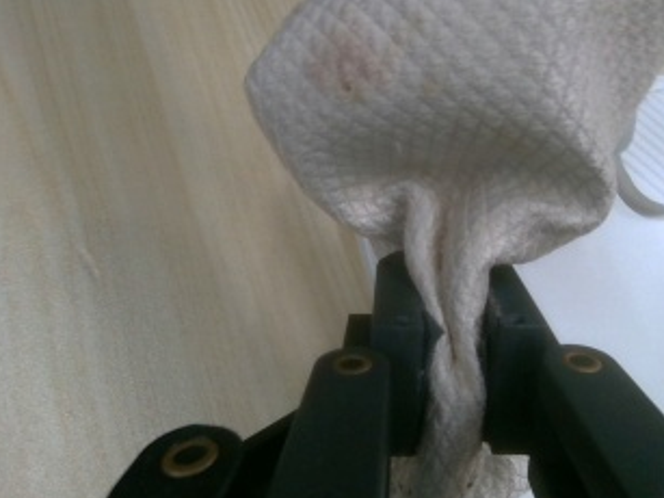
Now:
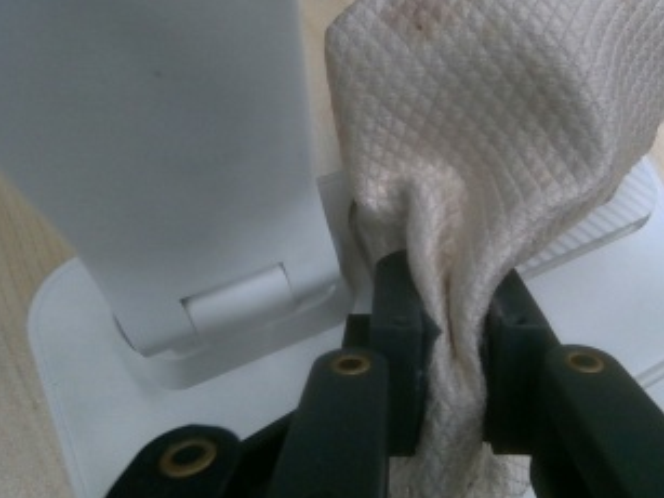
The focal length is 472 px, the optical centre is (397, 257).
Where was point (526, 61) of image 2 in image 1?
moved
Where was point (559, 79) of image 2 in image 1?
moved
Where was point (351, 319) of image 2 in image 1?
on the gripper
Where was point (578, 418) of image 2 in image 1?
on the gripper
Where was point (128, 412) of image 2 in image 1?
hidden
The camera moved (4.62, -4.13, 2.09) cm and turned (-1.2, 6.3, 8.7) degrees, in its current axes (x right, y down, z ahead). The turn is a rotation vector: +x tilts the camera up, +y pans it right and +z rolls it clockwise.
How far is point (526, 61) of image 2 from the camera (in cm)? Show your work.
Match in image 1: it moved, so can't triangulate
Estimated depth ≈ 7.4 cm
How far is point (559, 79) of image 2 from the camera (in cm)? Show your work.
Match in image 1: it moved, so can't triangulate
Estimated depth ≈ 7.4 cm
